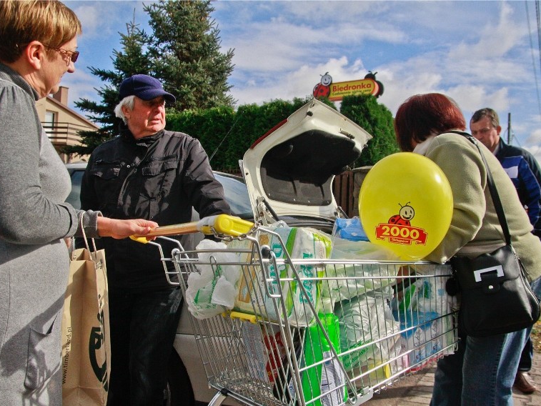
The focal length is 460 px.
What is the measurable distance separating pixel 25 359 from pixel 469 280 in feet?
5.84

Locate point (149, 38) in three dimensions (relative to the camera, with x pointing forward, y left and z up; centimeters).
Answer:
(1744, 462, 625)

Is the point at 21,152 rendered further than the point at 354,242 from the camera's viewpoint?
No

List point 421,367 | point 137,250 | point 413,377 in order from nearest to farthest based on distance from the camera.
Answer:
point 421,367 → point 137,250 → point 413,377

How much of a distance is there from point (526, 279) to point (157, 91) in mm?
2159

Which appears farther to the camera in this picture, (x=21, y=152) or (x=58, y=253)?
(x=58, y=253)

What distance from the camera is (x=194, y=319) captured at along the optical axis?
2.14 m

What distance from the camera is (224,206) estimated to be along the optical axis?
8.13ft

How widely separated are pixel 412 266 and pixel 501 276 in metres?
0.38

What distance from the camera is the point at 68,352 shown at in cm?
181

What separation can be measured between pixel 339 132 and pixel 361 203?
1158 millimetres

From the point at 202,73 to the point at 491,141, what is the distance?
14824 mm

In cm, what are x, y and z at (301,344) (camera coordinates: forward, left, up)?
(167, -12, -52)

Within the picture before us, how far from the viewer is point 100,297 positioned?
186 centimetres

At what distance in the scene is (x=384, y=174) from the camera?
2.02m

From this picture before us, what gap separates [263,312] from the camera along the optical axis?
171cm

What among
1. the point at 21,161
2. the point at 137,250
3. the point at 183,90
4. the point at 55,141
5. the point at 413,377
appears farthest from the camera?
the point at 55,141

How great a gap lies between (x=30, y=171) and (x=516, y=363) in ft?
7.33

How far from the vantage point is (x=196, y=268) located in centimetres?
195

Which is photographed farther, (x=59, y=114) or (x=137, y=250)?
(x=59, y=114)

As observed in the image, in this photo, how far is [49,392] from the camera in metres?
1.67

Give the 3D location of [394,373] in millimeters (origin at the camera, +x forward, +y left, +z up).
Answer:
(1908, -521, -714)

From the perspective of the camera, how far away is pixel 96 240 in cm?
274
